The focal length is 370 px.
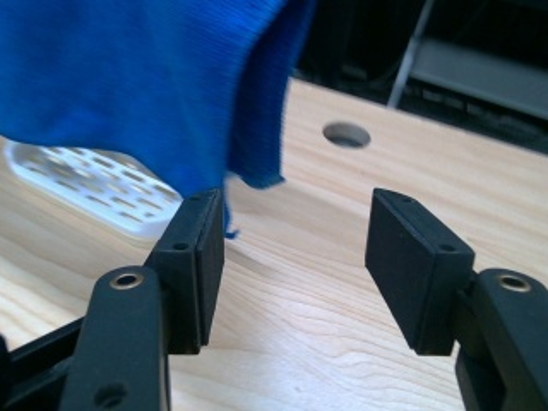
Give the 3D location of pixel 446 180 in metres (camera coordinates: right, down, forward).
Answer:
(0.157, -0.023, 0.342)

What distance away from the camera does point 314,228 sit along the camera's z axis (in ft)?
0.92

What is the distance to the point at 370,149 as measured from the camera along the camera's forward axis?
0.37 metres

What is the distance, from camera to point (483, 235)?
0.29 metres

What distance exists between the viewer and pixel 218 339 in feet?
0.69

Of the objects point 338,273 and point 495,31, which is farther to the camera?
point 495,31

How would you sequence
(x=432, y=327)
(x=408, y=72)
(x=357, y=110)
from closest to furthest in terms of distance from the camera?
(x=432, y=327), (x=357, y=110), (x=408, y=72)

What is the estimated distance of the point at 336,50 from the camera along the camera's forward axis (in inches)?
59.17

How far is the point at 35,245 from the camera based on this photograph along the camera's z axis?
245 millimetres

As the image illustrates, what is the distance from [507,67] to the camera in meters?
1.33

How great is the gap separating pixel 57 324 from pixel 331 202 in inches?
8.15

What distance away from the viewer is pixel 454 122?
1734 millimetres

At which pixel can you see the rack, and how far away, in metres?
(98, 190), 0.270 metres

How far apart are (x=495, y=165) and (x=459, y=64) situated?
123.9 centimetres

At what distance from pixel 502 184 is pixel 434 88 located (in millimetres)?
1705

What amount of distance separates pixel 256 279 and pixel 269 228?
0.157 feet

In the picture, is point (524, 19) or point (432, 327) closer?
point (432, 327)

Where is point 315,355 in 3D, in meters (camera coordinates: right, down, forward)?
(0.023, 0.084, 0.209)

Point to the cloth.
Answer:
(127,77)
